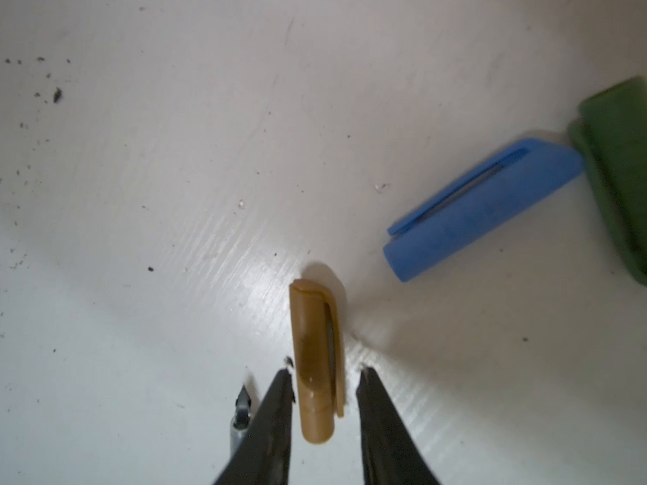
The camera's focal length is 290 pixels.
If columns are counted from the image's left edge, is the orange-brown cap @ (315, 363)'s column number minus the blue cap @ (481, 209)'s negative or positive?

negative

In top-left-origin pixel coordinates, would checking whether the y of the orange-brown cap @ (315, 363) exceeds the y of the blue cap @ (481, 209) return true?

yes

Suppose each object is pasted where the other one was. Is the blue cap @ (481, 209) now to the right or left of the orange-brown cap @ (315, 363)?

left

If the picture were mirrored top-to-bottom, would the blue cap @ (481, 209) then sit nearer the top edge than the orange-brown cap @ (315, 363)?

no

